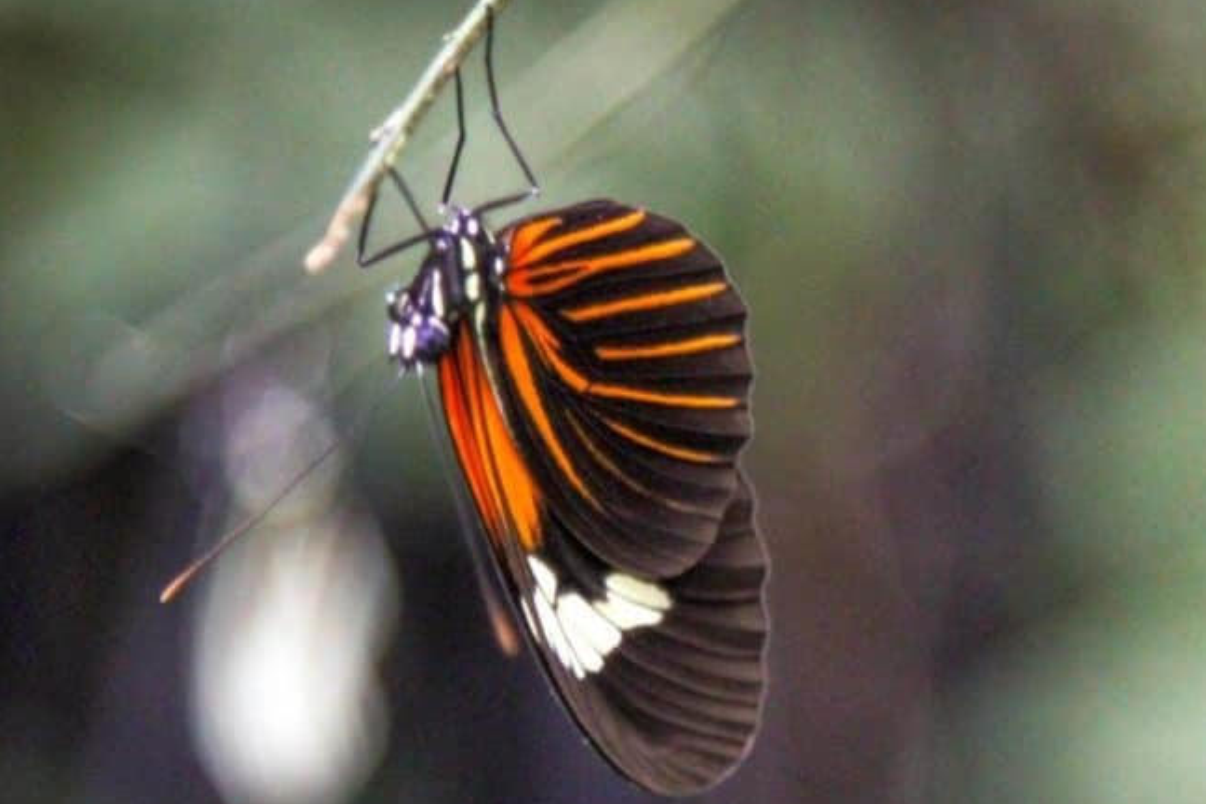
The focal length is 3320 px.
**What's the depth of the orange and black butterfly near 603,460 in this frame in inches? Number only.**
9.0

